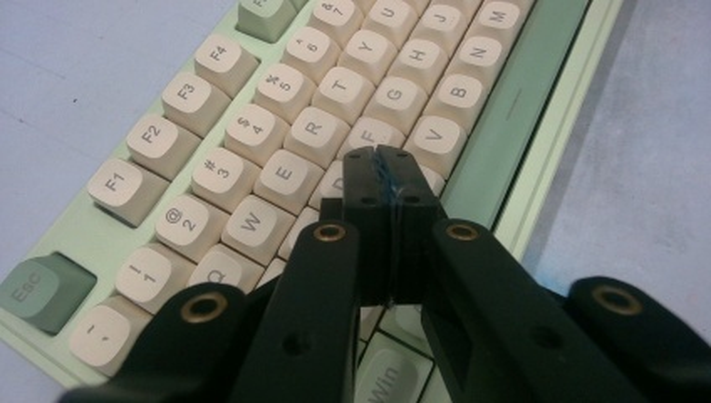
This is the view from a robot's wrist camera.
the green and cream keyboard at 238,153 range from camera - 4.8 inches
